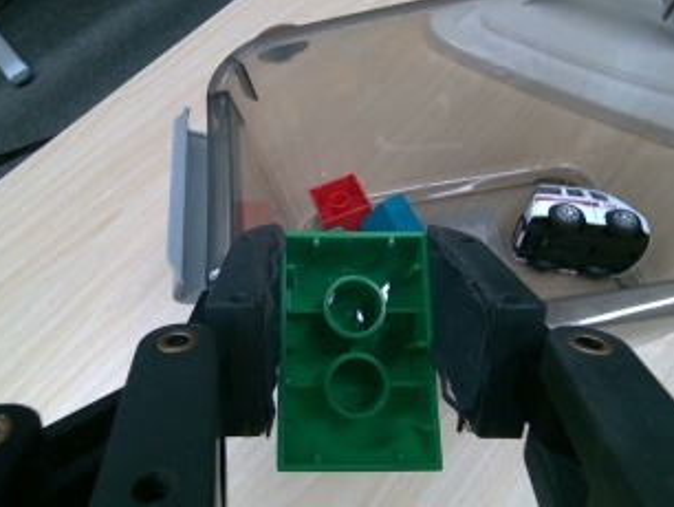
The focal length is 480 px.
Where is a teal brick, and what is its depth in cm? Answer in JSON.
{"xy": [390, 214], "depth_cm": 27.7}
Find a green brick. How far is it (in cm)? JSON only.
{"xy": [355, 364], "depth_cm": 9.5}
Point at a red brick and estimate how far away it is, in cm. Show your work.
Pixel: (338, 201)
Endpoints: (317, 215), (365, 196)
Size in pixels = sqrt((365 - 317)^2 + (215 - 196)^2) = 52 px
True size ≈ 3.2 cm
Depth = focal length * true size / size in pixels = 480 * 3.2 / 52 = 29.5 cm
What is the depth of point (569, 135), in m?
0.330
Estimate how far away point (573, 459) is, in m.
0.065
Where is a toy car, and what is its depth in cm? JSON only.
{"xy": [580, 230], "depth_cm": 25.1}
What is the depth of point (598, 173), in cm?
31.3
